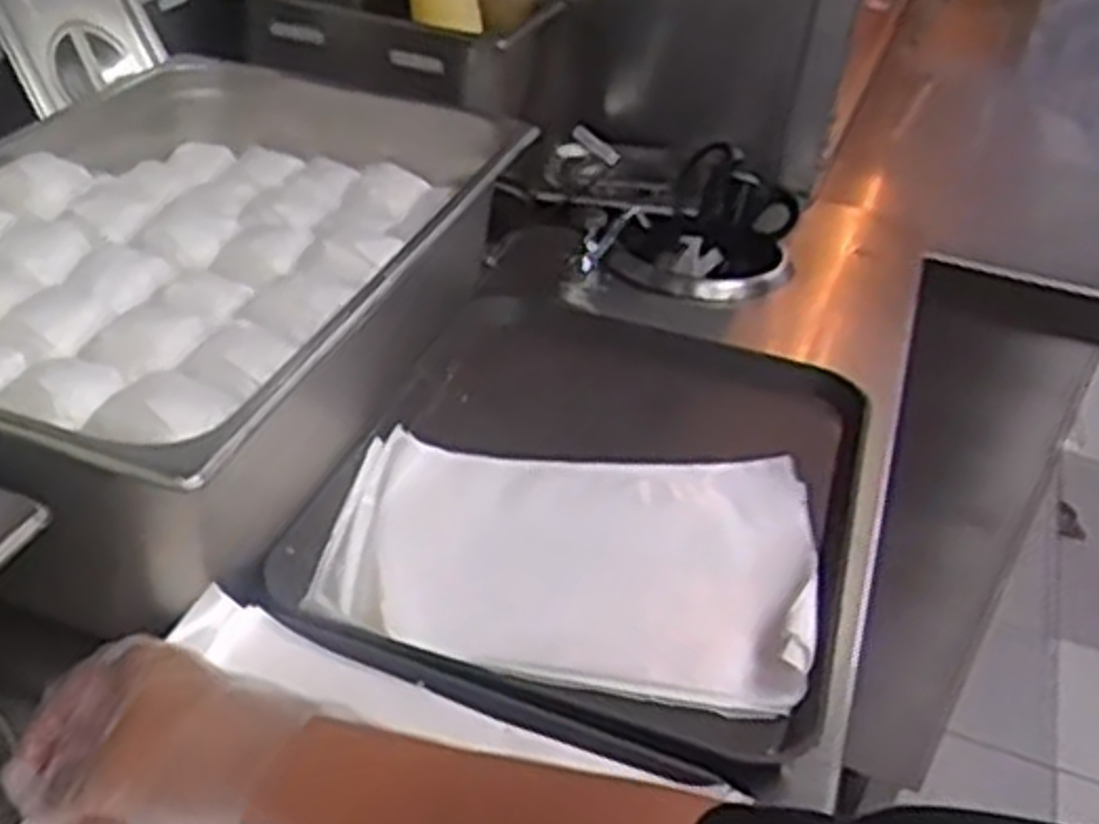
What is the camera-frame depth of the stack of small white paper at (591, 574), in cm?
71.4
